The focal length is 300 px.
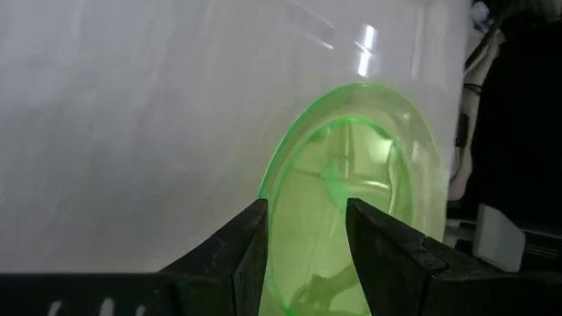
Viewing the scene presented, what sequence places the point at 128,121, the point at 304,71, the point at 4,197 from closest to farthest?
the point at 4,197 → the point at 128,121 → the point at 304,71

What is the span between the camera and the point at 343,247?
0.170 meters

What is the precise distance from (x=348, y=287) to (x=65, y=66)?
0.556ft

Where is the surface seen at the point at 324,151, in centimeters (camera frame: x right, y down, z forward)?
(2.4, -0.4, 16.4)

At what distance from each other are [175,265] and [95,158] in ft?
0.187

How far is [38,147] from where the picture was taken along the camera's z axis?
87 mm

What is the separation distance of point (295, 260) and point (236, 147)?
0.216ft

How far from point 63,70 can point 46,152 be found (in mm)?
26

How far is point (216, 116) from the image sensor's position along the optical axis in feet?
0.405

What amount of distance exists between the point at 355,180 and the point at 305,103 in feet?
0.185

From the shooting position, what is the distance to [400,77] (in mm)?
216

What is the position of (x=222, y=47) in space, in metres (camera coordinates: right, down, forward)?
(-0.025, -0.046, 0.125)

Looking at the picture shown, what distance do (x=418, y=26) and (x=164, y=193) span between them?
8.94 inches

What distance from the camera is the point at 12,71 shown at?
83 mm

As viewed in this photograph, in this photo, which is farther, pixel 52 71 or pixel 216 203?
pixel 216 203

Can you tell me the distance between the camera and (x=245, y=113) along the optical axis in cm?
13.3

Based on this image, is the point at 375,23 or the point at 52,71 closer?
the point at 52,71

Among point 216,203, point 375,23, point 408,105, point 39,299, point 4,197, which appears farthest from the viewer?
point 408,105

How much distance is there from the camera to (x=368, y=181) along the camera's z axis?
7.30 inches

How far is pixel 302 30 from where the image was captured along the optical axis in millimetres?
154

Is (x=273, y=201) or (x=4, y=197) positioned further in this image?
(x=273, y=201)

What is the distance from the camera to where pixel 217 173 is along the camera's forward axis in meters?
0.125

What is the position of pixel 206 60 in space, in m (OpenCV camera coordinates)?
(-0.030, -0.039, 0.120)
